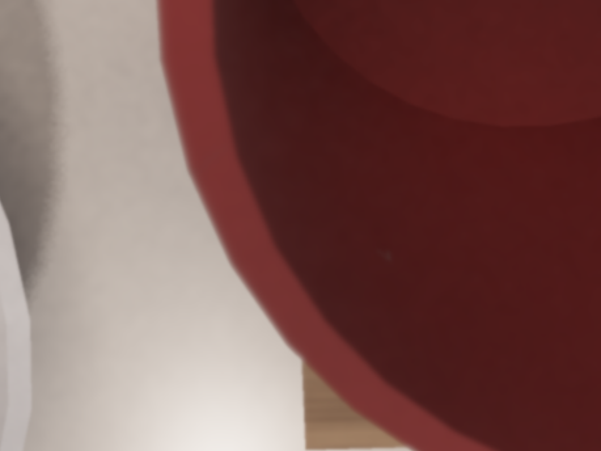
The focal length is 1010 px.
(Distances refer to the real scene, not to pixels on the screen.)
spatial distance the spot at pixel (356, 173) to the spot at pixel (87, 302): 0.068 m
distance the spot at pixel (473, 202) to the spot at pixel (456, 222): 0.007 m
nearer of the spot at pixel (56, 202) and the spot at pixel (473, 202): the spot at pixel (473, 202)
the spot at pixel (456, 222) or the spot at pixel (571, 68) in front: the spot at pixel (456, 222)
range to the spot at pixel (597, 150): 0.126 m
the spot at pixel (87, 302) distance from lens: 0.150 m
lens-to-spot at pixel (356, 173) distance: 0.097 m
